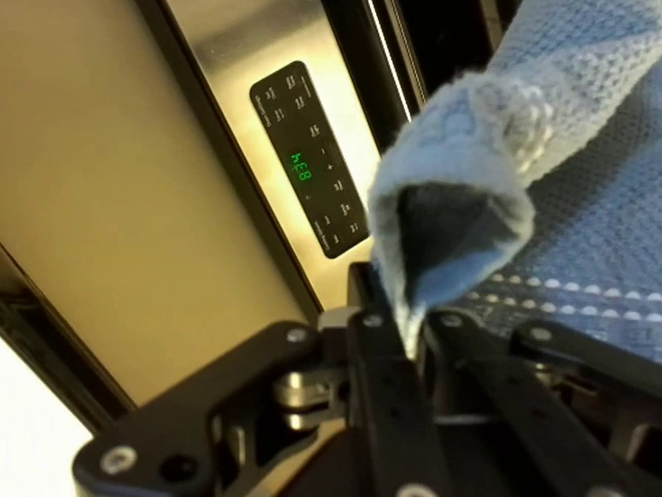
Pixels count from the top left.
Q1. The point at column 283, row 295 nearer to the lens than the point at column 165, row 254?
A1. no

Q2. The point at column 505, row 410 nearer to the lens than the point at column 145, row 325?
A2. yes

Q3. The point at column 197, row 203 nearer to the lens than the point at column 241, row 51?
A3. no

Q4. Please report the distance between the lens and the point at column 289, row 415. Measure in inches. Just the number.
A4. 4.6

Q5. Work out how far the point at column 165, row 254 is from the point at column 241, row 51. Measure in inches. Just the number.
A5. 10.0

